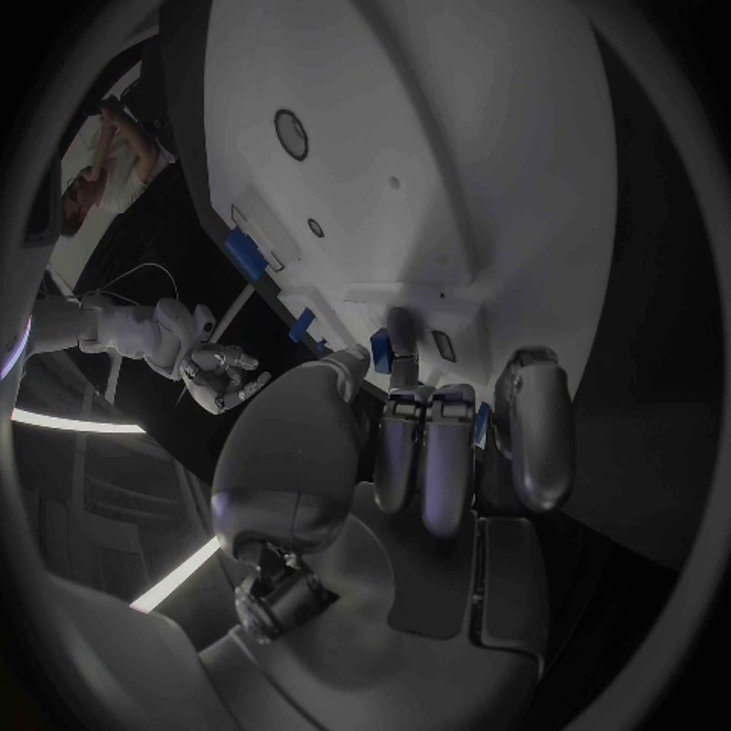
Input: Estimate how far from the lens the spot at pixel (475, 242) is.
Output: 6.8 cm.
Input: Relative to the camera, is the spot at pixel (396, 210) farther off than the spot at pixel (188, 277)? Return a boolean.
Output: False
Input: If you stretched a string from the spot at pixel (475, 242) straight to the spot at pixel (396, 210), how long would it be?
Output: 3.2 cm.
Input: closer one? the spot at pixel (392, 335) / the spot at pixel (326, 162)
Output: The spot at pixel (326, 162).
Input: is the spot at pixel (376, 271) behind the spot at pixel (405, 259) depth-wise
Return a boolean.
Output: True
